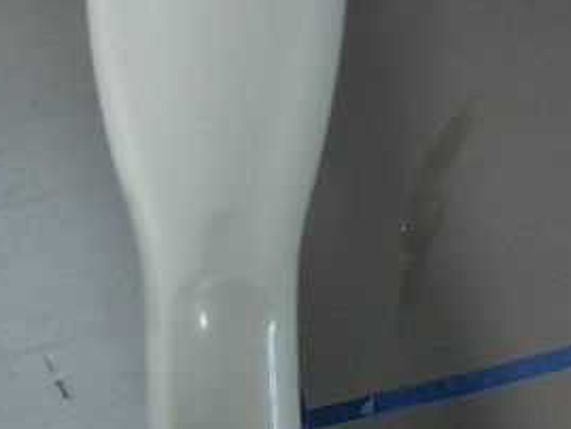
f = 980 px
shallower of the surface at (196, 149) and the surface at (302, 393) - the surface at (196, 149)
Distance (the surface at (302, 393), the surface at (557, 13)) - 20 cm
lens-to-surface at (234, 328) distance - 14 cm
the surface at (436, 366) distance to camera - 46 cm
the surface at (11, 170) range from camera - 42 cm
